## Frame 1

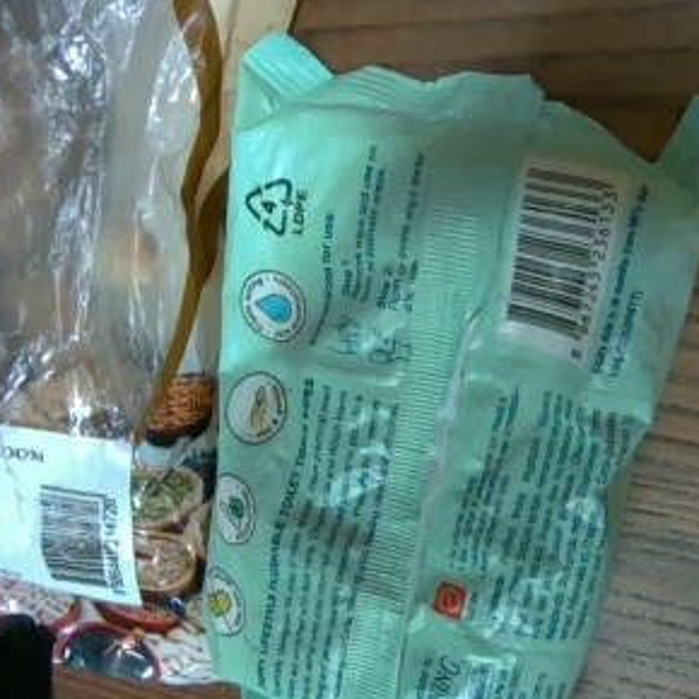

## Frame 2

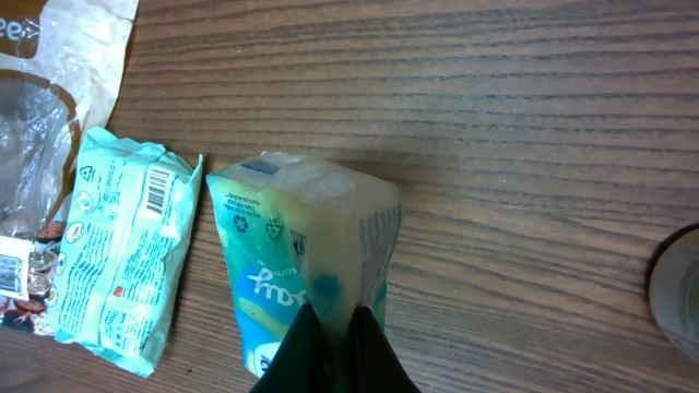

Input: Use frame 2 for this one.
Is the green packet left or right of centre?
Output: left
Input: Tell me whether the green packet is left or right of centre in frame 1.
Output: right
